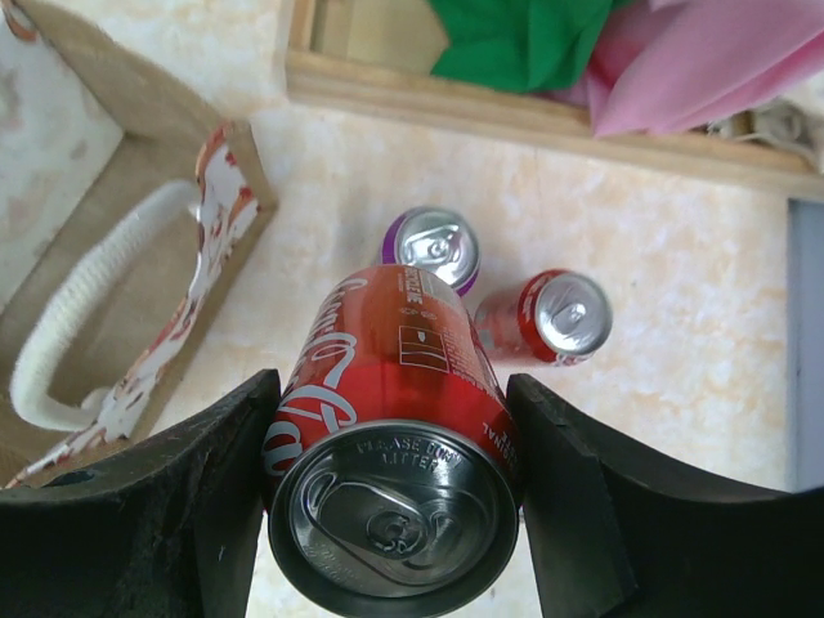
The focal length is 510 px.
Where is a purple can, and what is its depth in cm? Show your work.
Position in the image: (433, 238)
Edge pixels: (389, 227), (479, 262)
Size in the image = √((479 − 389)² + (262 − 227)²) = 97 px
True size ≈ 6.0 cm
Depth = focal length × true size / size in the image = 510 × 6.0 / 97 = 31.5 cm
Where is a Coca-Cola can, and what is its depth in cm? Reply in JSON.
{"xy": [393, 466], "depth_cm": 10.1}
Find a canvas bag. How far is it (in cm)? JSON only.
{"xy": [144, 134], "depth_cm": 37.3}
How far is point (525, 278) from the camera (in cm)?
44.2
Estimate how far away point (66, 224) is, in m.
0.372
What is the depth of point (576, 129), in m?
0.415
